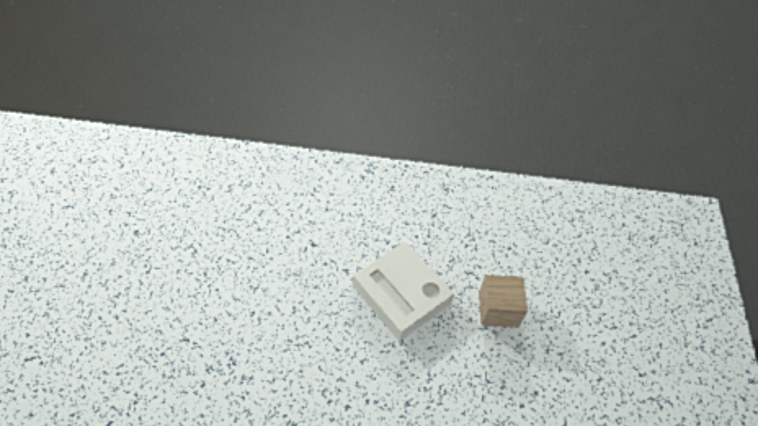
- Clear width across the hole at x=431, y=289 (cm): 1.6
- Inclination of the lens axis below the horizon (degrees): 55
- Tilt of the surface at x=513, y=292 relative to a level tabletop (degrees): 0
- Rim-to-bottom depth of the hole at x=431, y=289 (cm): 0.7
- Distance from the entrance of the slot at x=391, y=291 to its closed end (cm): 0.6
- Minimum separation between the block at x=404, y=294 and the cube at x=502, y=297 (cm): 2.5
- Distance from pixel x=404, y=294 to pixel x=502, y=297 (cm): 8.4
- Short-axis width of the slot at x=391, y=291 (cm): 1.1
